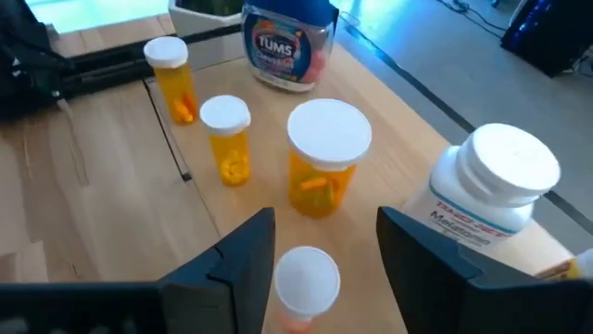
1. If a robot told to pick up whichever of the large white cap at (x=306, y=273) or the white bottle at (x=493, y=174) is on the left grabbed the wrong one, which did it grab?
the white bottle
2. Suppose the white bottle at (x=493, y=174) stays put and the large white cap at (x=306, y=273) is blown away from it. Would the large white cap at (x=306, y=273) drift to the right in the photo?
no
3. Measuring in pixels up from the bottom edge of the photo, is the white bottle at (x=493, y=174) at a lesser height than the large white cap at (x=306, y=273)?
no
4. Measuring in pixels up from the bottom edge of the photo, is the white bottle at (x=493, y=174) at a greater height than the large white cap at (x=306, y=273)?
yes
